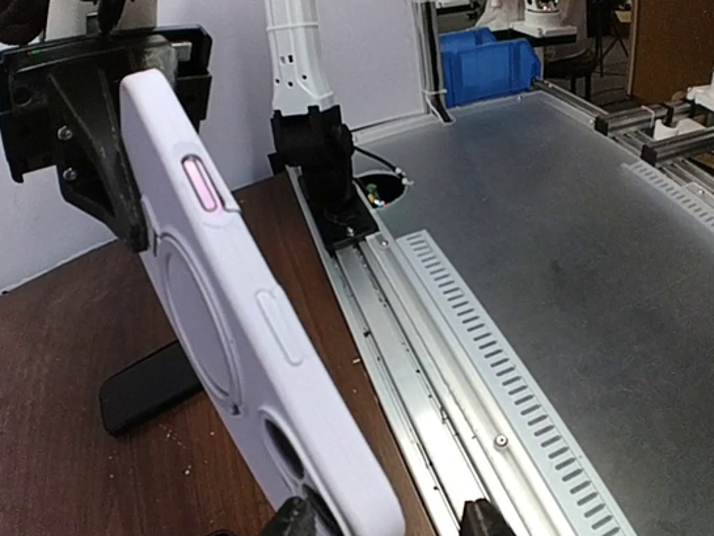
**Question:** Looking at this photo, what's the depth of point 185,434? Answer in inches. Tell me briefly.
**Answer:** Relative to the camera, point 185,434 sits at a depth of 14.9 in.

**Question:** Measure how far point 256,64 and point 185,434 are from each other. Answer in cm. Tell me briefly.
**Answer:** Taking depth into account, point 256,64 and point 185,434 are 54.9 cm apart.

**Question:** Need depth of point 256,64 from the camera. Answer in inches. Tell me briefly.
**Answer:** Point 256,64 is at a depth of 25.4 in.

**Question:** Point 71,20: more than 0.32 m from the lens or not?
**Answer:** No

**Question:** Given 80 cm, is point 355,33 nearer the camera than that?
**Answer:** Yes

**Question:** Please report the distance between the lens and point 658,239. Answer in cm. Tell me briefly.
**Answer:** The z-distance from the camera to point 658,239 is 43.8 cm.

